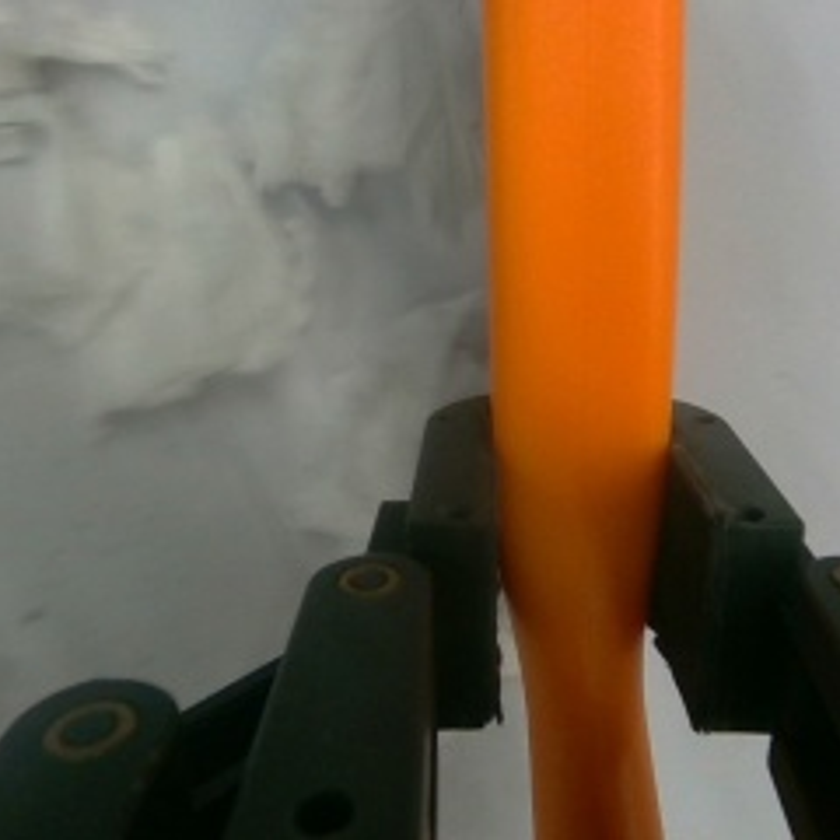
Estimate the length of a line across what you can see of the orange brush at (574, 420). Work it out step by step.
Physical size ≈ 2.1 cm
Endpoints: (491, 420), (670, 420)
Size in the image = 670 − 491 = 179 px
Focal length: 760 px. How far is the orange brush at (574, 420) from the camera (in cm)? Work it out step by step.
Distance from the camera = focal length × physical size / size in the image = 760 × 2.1 / 179 = 8.9 cm
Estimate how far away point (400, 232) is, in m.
0.155
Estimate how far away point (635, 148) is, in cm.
8.1
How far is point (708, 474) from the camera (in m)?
0.085
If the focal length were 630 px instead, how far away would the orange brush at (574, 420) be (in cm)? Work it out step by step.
Distance from the camera = focal length × physical size / size in the image = 630 × 2.1 / 179 = 7.4 cm
